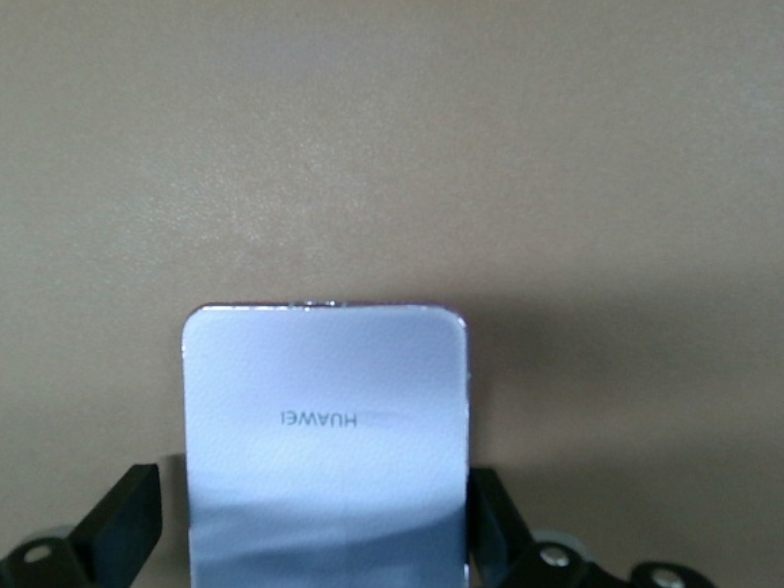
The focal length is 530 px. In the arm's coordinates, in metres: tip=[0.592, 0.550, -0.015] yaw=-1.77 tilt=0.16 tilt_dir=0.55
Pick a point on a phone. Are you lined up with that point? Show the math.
Phone: pixel (325, 458)
Going straight down, the gripper lands at: (319, 481)
Error right in the image ~ 0.007 m
Error up in the image ~ 0.018 m
Image right, in the arm's axes = (cos(yaw), sin(yaw)) = (cos(-1.77), sin(-1.77)) = (-0.198, -0.980)
Image up, in the arm's axes = (-sin(yaw), cos(yaw)) = (0.980, -0.198)
Move = error right * image right + error up * image up = 0.007 * (-0.198, -0.980) + 0.018 * (0.980, -0.198) = (0.016, -0.010) m
New position = tip + move = (0.592, 0.550) + (0.016, -0.010) = (0.608, 0.540) m
Distance to move = sqrt(0.016**2 + (-0.010)**2) = 0.019 m
Lined up (within 0.02 m)? 0.019 < 0.02, so yes
